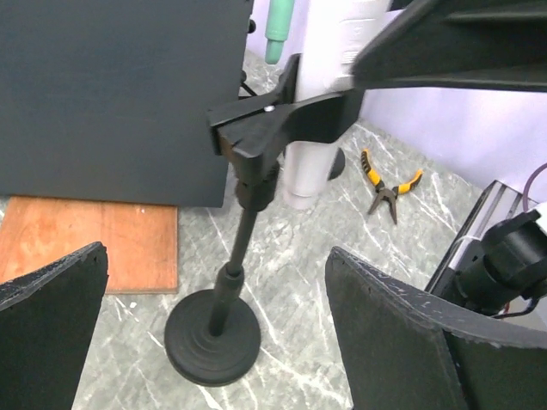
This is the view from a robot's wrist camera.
Looking down the gripper's axis, the fingertips are behind the white plastic microphone located at <345, 23> by 8.0 cm.
Looking down the gripper's axis, the fingertips are behind the wooden board located at <48, 227> by 19.5 cm.
The left/right gap between the gripper fingers and the white plastic microphone located at <345, 23> measures 5.4 cm right.
Seen from the wrist camera, the wooden board located at <48, 227> is offset from the fingertips by 22.8 cm left.
